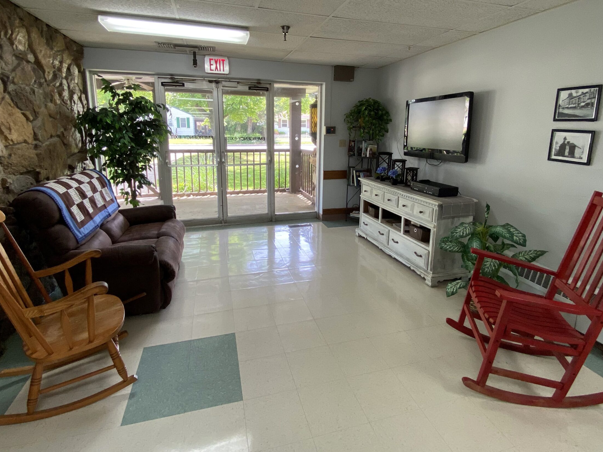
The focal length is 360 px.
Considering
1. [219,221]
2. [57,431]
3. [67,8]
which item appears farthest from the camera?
[219,221]

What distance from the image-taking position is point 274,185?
543cm

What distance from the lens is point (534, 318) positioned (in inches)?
78.3

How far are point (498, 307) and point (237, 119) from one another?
163 inches

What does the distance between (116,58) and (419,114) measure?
12.0 feet

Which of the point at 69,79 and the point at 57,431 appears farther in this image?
the point at 69,79

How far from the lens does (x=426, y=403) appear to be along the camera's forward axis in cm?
189

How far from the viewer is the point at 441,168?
4069 mm

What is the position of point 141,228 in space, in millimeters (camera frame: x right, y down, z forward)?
(-1592, 25, 3529)

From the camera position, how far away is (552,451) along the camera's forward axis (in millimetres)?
1620

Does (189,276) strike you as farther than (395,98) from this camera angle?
No

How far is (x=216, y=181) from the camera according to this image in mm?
5207

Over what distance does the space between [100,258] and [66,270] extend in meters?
0.30

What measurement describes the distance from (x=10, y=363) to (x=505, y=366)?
3.07 meters

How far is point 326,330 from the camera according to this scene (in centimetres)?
256

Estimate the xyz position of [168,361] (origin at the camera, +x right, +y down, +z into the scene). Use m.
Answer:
(-0.83, 0.85, 2.22)

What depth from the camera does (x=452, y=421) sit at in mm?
1780

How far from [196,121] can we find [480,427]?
4.66m

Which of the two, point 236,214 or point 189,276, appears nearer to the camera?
point 189,276

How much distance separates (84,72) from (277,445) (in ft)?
15.0

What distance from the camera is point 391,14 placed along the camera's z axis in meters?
2.86

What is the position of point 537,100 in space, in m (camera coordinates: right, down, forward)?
(1.89, -1.01, 2.85)

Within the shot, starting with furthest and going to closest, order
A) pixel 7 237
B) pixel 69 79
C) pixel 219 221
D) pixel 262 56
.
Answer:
pixel 219 221, pixel 262 56, pixel 69 79, pixel 7 237
